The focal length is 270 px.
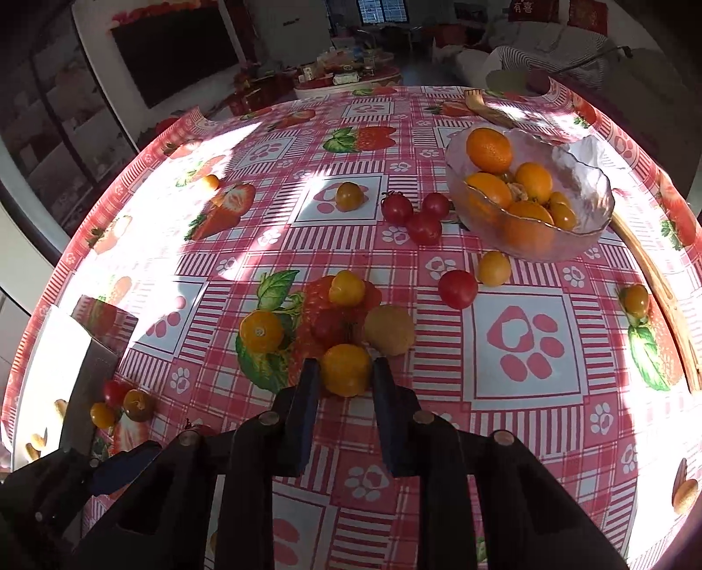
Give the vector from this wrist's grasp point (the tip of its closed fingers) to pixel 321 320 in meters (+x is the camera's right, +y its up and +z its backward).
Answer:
(-0.012, 0.026, -0.009)

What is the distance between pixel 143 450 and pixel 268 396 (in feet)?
0.292

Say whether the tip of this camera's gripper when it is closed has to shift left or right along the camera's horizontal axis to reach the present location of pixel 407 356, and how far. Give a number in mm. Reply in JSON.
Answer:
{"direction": "right", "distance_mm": 31}

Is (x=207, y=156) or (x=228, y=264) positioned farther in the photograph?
(x=207, y=156)

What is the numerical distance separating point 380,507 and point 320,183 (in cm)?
24.5

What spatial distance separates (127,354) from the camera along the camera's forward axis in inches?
6.71

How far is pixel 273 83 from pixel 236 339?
3.753m

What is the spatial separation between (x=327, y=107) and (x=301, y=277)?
372 mm

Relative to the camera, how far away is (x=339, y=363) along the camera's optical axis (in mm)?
115

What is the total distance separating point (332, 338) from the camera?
13.5 centimetres

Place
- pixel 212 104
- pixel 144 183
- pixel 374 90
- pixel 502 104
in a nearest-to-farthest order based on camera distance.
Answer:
pixel 502 104, pixel 144 183, pixel 374 90, pixel 212 104

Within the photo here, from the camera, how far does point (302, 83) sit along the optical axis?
4.577 ft

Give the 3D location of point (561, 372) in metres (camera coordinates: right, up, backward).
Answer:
(0.115, -0.039, -0.104)

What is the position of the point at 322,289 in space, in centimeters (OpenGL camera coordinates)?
(-1.3, 0.6, -16.5)

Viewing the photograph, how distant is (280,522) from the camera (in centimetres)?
9.5

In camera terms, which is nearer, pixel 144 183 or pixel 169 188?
pixel 169 188

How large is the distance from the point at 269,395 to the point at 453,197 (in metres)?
0.159

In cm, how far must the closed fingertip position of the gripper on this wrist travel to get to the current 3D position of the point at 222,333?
8.8

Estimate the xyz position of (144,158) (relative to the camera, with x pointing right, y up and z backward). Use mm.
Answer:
(-379, 269, -354)

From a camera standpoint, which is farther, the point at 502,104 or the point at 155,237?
the point at 502,104

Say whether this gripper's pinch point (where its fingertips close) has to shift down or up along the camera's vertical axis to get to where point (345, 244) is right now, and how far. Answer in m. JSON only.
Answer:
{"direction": "up", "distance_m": 0.074}

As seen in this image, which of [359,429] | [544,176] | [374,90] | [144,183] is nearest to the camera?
[359,429]

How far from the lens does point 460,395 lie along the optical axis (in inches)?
4.51

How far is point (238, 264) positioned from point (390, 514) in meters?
0.189

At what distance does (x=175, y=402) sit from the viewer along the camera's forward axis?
0.460 ft

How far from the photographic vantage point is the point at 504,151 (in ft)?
0.466

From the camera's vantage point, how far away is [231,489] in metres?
0.049
